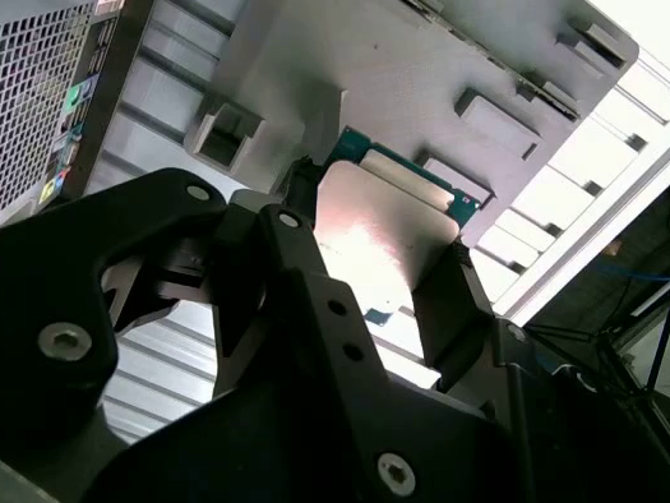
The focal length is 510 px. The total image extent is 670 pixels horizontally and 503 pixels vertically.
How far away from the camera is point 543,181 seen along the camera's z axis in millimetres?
354

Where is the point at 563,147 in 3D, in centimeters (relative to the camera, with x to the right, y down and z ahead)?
(15.4, -7.0, 34.1)

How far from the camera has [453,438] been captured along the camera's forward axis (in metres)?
0.081

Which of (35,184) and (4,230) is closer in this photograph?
(4,230)

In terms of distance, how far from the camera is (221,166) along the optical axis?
30.6cm

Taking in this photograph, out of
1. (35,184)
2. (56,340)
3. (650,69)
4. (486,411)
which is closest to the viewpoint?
(56,340)

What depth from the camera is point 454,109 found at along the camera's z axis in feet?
1.053

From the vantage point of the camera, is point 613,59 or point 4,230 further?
point 613,59

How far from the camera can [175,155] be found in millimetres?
347

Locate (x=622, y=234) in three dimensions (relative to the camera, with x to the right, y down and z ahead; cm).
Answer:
(72.9, -4.3, 128.1)

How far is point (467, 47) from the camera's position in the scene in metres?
0.304

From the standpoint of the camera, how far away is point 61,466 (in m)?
0.059

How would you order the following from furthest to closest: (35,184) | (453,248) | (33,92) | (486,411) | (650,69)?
1. (650,69)
2. (35,184)
3. (33,92)
4. (453,248)
5. (486,411)

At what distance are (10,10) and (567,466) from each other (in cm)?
21.9

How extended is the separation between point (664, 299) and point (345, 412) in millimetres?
1338

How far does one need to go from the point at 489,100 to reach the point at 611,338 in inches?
48.49

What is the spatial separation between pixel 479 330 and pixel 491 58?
0.228 metres

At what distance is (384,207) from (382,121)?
195 mm

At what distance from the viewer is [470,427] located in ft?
0.280

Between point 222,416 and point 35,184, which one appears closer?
point 222,416

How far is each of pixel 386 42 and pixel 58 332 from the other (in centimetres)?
28.2

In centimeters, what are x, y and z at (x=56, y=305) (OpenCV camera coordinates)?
(-3.8, 0.7, 6.9)

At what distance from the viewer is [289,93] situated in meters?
0.320
